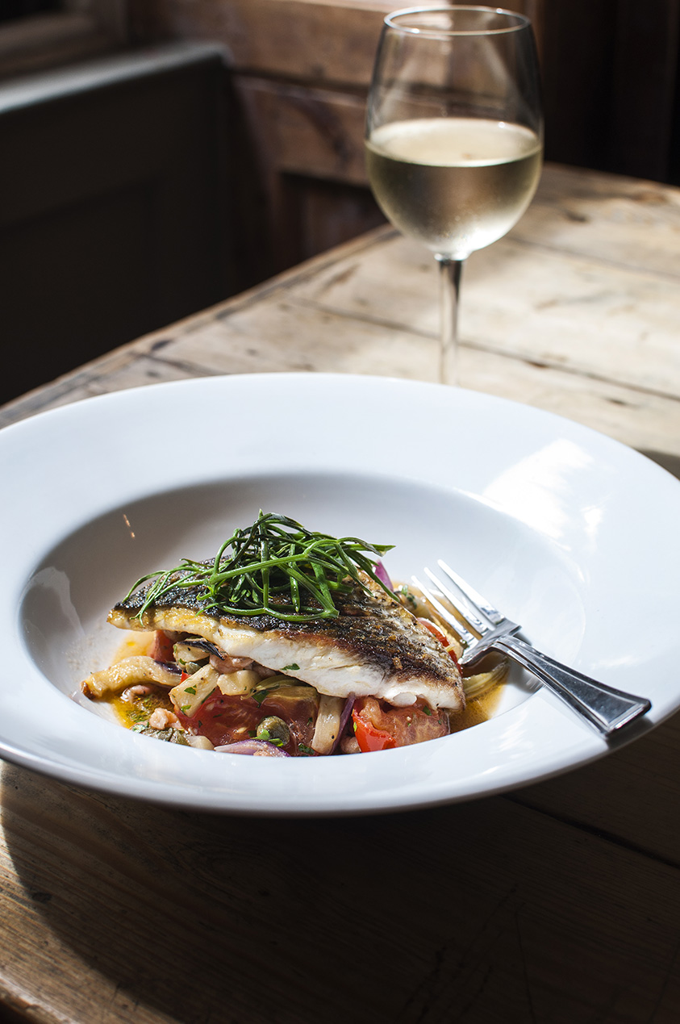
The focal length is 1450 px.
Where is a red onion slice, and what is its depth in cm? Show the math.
Location: (253, 749)
Edge pixels: (216, 746), (289, 754)
Apparent span = √((289 - 216)² + (754 - 746)²) = 73 px
True span ≈ 2.7 cm
Depth = focal length × true span / apparent span = 1450 × 2.7 / 73 = 53.6 cm
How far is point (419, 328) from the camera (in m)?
0.907
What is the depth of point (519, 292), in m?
0.955
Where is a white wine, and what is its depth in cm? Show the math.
Location: (454, 179)
Edge pixels: (369, 175), (538, 181)
Apparent span = √((538 - 369)² + (181 - 175)²) = 169 px
True span ≈ 8.3 cm
Depth = focal length × true span / apparent span = 1450 × 8.3 / 169 = 71.2 cm
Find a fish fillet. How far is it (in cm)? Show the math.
Location: (321, 646)
Edge pixels: (114, 606), (459, 670)
Apparent span = √((459 - 114)² + (670 - 606)²) = 351 px
True span ≈ 13.0 cm
Depth = focal length × true span / apparent span = 1450 × 13.0 / 351 = 53.7 cm
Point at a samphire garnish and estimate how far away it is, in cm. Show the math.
Location: (273, 571)
Edge pixels: (131, 588), (391, 547)
Apparent span = √((391 - 131)² + (588 - 547)²) = 263 px
True span ≈ 10.1 cm
Depth = focal length × true span / apparent span = 1450 × 10.1 / 263 = 55.7 cm
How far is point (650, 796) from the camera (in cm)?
52.2
